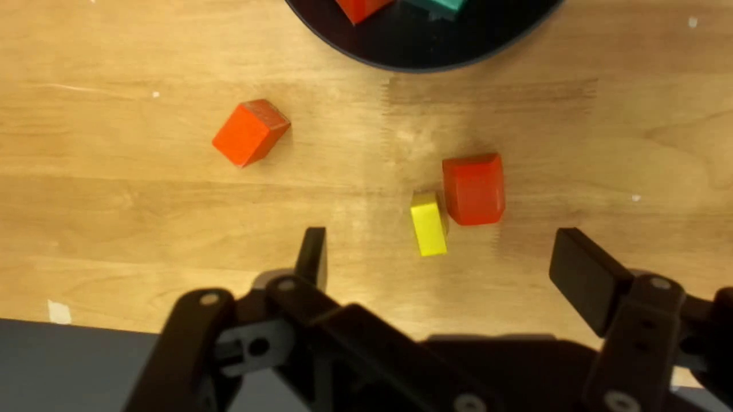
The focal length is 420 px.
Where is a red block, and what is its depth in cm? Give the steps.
Position in the image: (472, 173)
Endpoints: (471, 157), (478, 224)
Apparent size = sqrt((478 - 471)^2 + (224 - 157)^2) = 67 px
Actual size: about 4.4 cm
Distance = focal length * actual size / apparent size = 420 * 4.4 / 67 = 27.6 cm
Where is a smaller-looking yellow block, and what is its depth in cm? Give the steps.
Position in the image: (424, 209)
Endpoints: (414, 227), (442, 221)
Apparent size = sqrt((442 - 414)^2 + (227 - 221)^2) = 29 px
Actual size: about 1.8 cm
Distance = focal length * actual size / apparent size = 420 * 1.8 / 29 = 26.1 cm
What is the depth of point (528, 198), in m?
0.29
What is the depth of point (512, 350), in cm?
9.2
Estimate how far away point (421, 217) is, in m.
0.27
